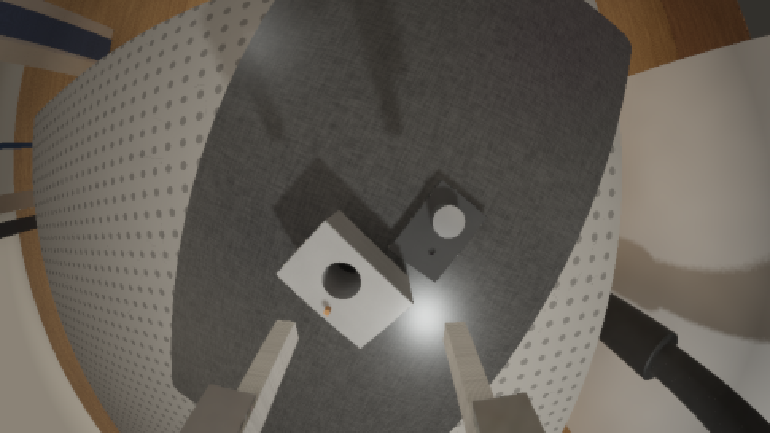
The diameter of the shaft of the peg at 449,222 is 2.5 centimeters.
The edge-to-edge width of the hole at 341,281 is 2.8 centimeters.
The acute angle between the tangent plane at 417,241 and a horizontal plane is 0°.
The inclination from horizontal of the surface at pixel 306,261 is 0°.
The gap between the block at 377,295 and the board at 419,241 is 0.7 centimeters.
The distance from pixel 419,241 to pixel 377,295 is 6.1 centimeters.
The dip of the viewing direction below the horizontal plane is 81°.
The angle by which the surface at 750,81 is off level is 90°.
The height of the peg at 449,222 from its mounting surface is 1.7 centimeters.
